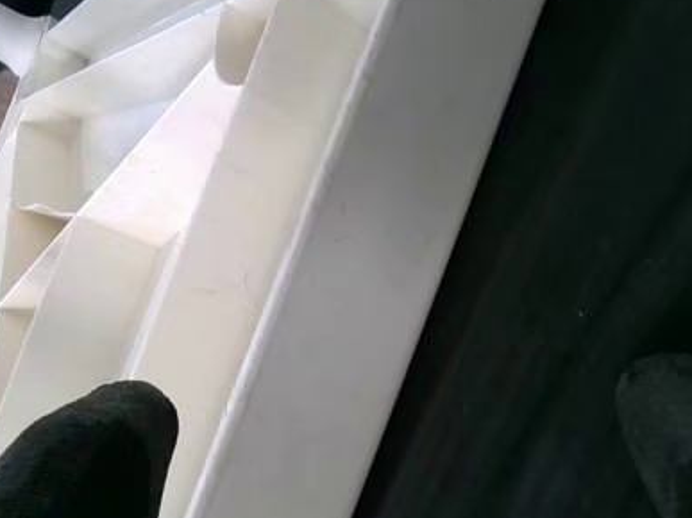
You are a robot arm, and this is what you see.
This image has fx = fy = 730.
Operator: How far apart, point to point, are point [648, 413] and point [338, 118]? I need it in cm. Number only.
Robot: 7.6
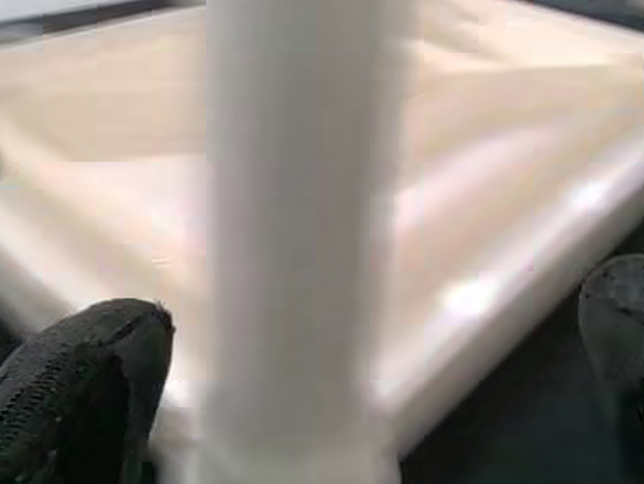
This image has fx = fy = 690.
Operator: How far apart, point to point, are point [74, 420] and point [14, 391]? I need it in cm. Number only.
Robot: 0.7
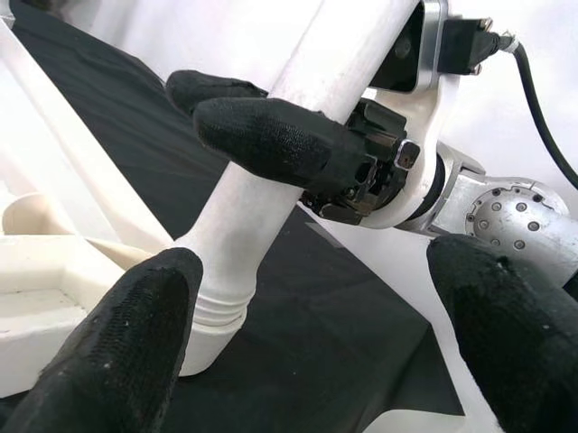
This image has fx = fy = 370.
Operator: How far apart, point to point, are point [482, 268] and point [432, 57]? I need it in cm. Number only.
Robot: 11.9
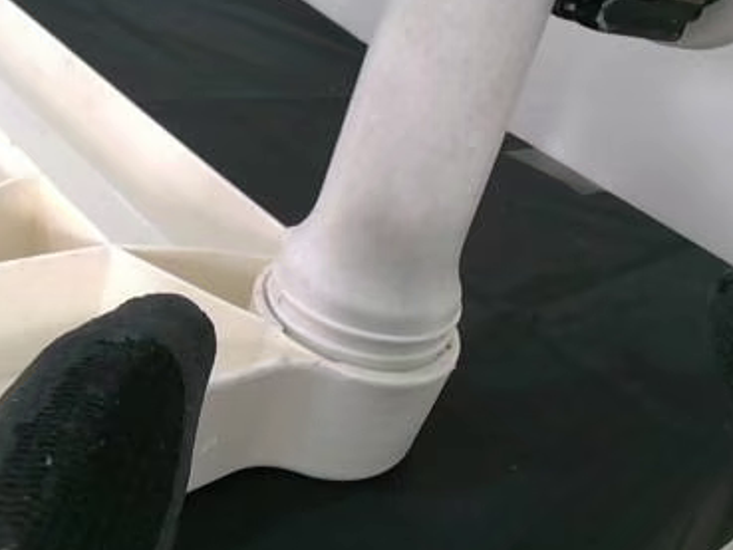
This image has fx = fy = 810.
Operator: How far apart, point to point, are point [710, 0] and point [183, 493]? I need it in cm. Number only.
Robot: 15.5
